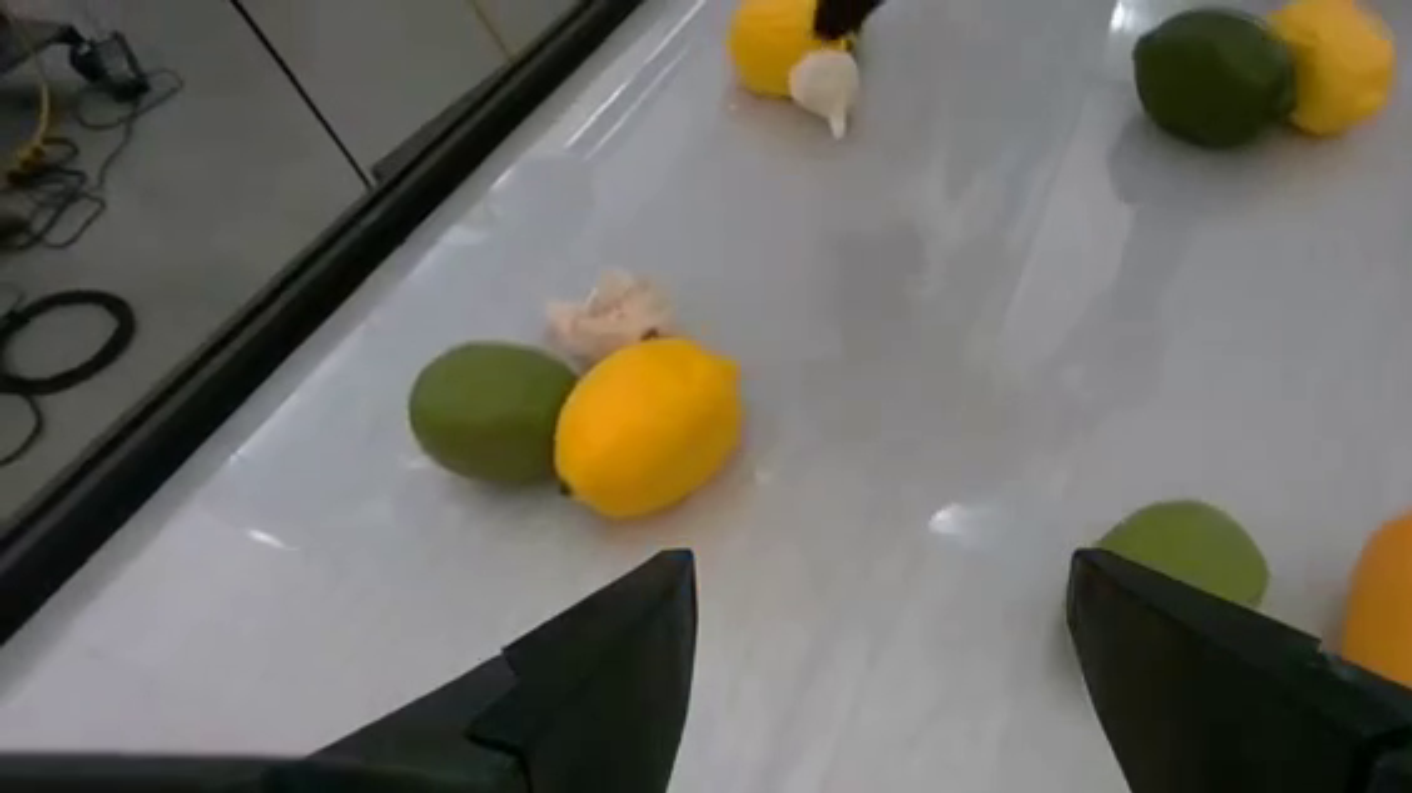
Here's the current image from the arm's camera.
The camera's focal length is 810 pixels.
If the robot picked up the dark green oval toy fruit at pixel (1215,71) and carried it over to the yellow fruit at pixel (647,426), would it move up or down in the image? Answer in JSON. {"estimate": "down"}
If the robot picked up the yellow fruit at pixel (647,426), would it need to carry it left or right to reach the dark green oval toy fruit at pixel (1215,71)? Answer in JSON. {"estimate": "right"}
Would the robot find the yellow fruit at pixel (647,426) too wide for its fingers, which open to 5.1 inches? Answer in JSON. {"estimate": false}
